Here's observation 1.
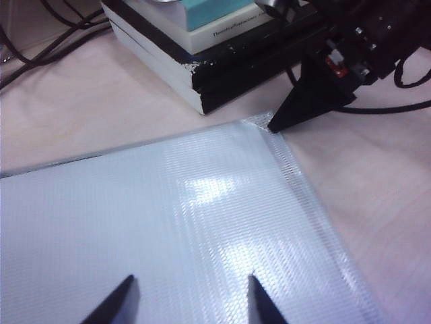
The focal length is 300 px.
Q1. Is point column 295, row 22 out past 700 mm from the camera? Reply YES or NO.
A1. NO

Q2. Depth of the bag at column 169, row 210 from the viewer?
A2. Around 256 mm.

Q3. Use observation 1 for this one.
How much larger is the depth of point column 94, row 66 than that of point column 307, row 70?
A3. 137 mm farther.

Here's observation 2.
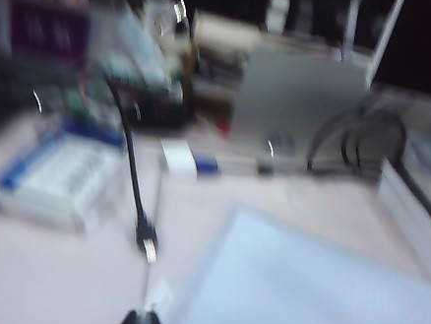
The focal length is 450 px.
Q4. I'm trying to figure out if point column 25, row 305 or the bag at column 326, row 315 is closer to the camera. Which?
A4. Point column 25, row 305 is nearer the lens.

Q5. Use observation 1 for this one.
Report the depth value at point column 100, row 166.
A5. That's 288 mm.

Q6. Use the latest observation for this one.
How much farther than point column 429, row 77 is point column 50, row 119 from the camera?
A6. 137 mm.

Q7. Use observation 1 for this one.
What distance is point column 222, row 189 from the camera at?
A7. About 267 mm.

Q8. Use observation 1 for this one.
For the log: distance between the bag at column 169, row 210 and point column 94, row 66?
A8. They're about 241 mm apart.

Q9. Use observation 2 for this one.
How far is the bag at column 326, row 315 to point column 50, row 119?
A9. The distance is about 449 mm.

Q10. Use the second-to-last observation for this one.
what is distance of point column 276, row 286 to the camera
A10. Roughly 215 mm from the viewpoint.

